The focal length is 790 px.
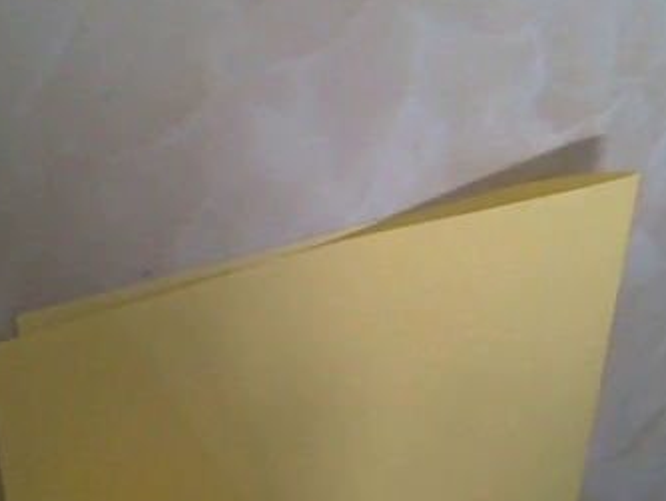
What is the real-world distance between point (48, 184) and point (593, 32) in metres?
0.08

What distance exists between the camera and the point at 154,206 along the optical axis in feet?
0.23

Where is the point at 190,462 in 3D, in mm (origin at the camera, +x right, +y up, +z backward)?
(-15, -22, -80)

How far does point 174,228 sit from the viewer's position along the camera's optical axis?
2.85 inches

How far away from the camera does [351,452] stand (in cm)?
9.8

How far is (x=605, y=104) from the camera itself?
0.12m

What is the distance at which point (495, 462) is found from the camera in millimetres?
122

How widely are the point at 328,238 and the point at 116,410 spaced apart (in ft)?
0.10

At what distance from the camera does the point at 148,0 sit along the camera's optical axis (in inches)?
2.55

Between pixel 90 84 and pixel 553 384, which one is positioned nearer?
pixel 90 84

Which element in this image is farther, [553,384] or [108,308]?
[553,384]

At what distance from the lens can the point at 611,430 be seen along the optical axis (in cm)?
16.1

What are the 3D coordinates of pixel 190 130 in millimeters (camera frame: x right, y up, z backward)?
(-13, 11, -71)

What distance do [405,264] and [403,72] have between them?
0.02 metres

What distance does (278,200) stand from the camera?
81 millimetres

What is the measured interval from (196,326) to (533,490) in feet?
0.27

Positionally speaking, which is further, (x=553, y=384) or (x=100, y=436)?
(x=553, y=384)

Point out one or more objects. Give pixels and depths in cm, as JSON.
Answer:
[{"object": "paper", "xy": [363, 400], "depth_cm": 9.7}]
